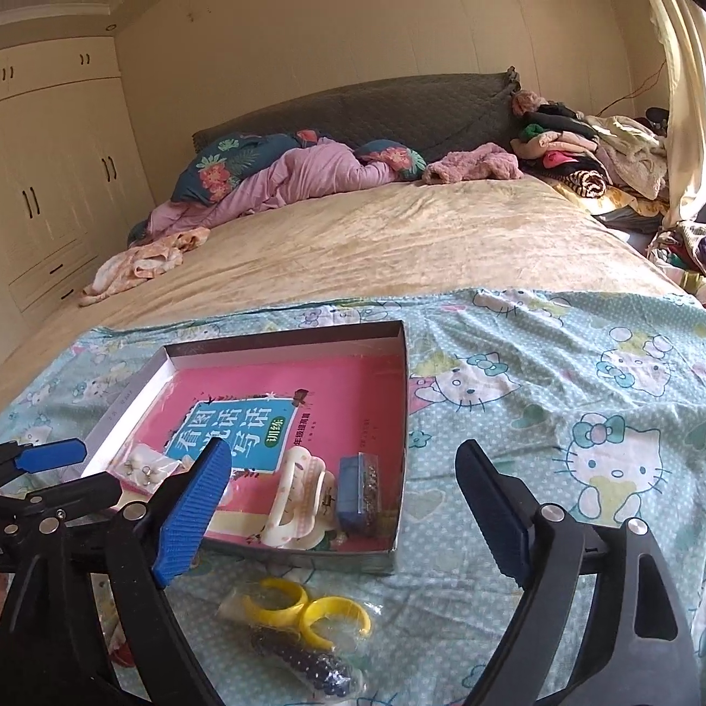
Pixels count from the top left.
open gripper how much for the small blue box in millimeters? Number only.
25
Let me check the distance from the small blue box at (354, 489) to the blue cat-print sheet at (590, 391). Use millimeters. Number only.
221
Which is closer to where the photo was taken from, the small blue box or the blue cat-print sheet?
small blue box
